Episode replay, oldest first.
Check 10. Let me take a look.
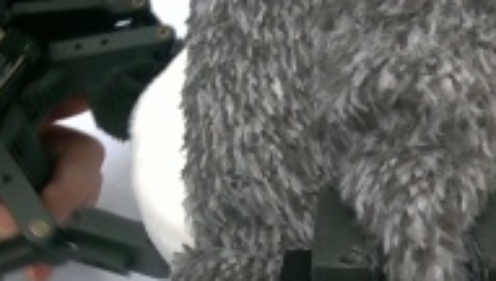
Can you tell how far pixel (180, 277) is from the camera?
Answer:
107 mm.
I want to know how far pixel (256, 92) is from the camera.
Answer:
105 mm.
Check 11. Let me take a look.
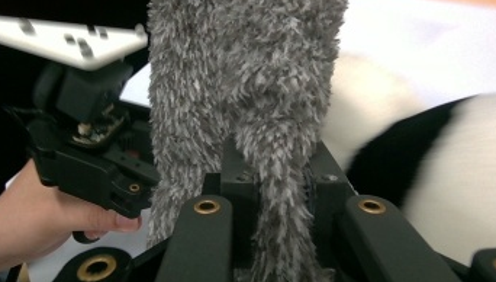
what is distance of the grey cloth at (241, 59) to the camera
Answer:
94 mm.
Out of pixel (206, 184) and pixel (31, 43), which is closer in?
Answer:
Pixel (206, 184).
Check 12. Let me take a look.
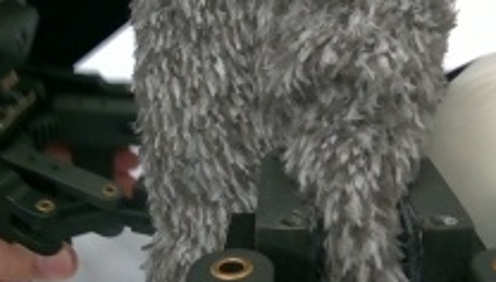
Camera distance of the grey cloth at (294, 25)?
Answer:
93 mm.
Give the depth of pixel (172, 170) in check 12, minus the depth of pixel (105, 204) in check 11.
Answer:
-70 mm.
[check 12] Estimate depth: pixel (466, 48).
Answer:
323 mm.
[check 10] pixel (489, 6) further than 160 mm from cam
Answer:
No.
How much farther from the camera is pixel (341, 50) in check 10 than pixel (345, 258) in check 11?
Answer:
22 mm.
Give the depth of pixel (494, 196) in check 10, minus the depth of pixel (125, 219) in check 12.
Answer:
-118 mm.
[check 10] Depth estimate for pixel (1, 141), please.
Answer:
220 mm.
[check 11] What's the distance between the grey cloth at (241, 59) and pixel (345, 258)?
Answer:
60 mm.
